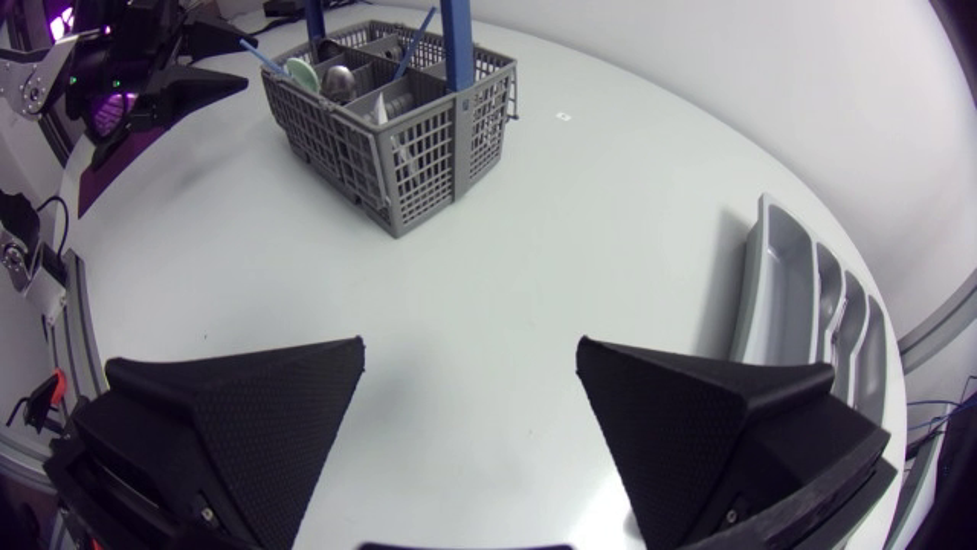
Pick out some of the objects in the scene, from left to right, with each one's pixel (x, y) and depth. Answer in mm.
- metal spoon: [339, 83]; 216 mm
- gray plastic cutlery basket: [402, 152]; 225 mm

